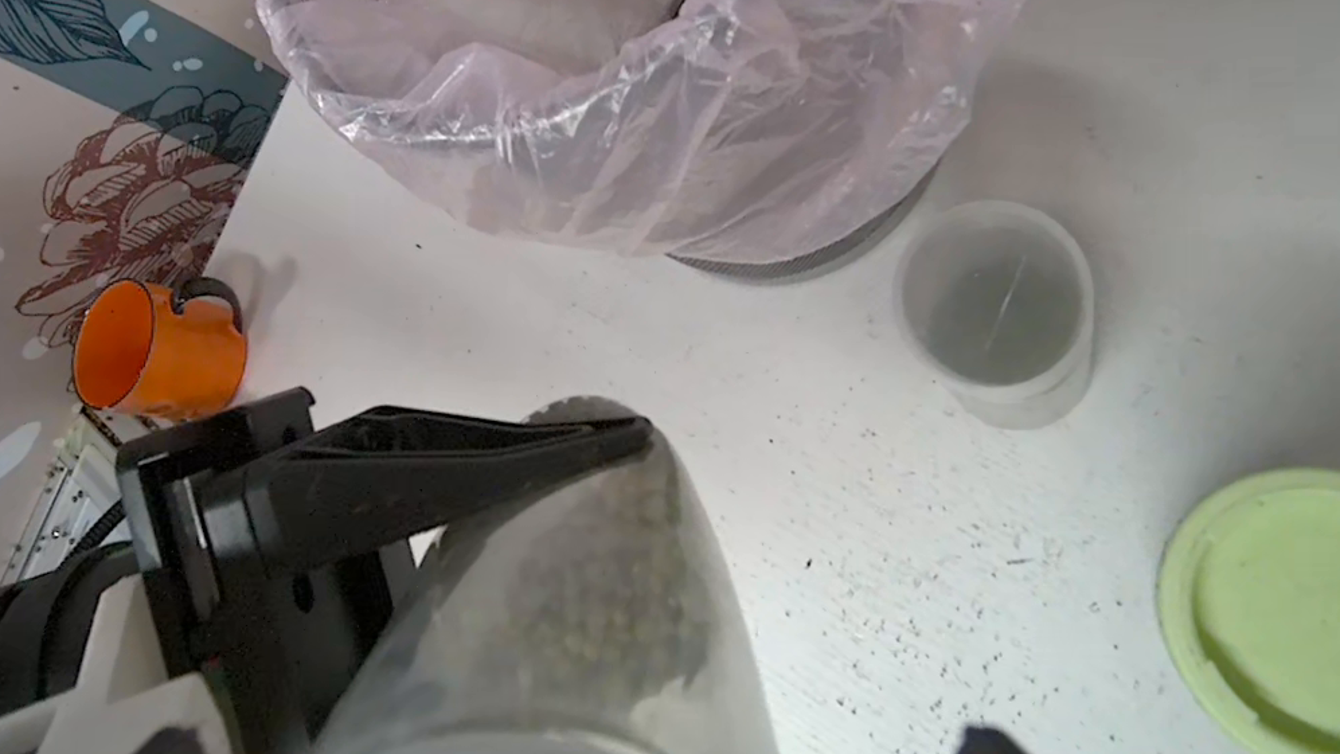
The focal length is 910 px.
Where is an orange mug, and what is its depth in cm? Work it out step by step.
Position in the image: (164, 348)
Opposite edges: (75, 348), (246, 348)
Apparent size = 246 - 75 = 171 px
True size: about 11.7 cm
Depth = focal length * true size / apparent size = 910 * 11.7 / 171 = 62.3 cm
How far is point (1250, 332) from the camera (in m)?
0.383
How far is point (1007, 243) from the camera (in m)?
0.324
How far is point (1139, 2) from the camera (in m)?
0.436
